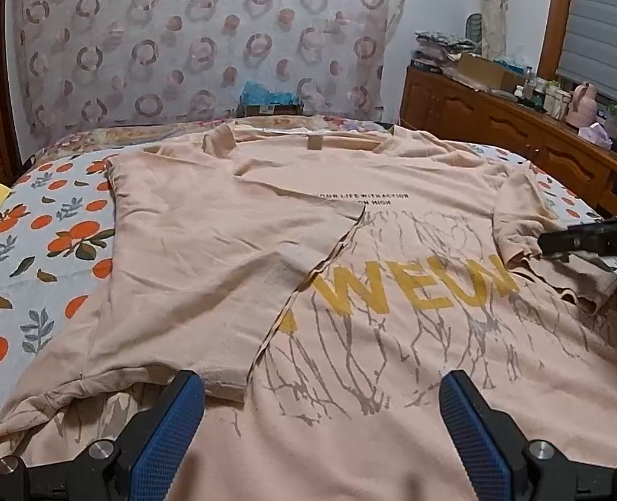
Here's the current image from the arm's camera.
From the camera's viewpoint, is the spot at pixel <303, 292> closer in than the spot at pixel <343, 31>? Answer yes or no. Answer: Yes
Can you measure the spot at pixel <162, 491> to the spot at pixel <616, 212>? Reply in plain English. Answer: I'd say 142.5 centimeters.
Depth estimate for the spot at pixel <162, 491>, please. Reply in plain English. Answer: Depth: 7.1 centimeters.
what is distance of the spot at pixel <423, 260> to the camera
Reply in plain English. Answer: That's 22.8 centimeters.
How far does the spot at pixel <616, 212> lie from the point of view of this shot? Reply in plain English. Answer: Roughly 93.8 centimeters.
What's the camera's distance to the spot at pixel <578, 415>? Reply in plain English. Answer: About 13.2 centimeters.
Distance of the spot at pixel <584, 490> from the lens? Reply in plain English. Answer: It's about 4.9 centimeters away.
How distant is the spot at pixel <303, 292> from the spot at pixel <343, 31>? Reply in plain English. Answer: About 208.3 centimeters, straight-line.
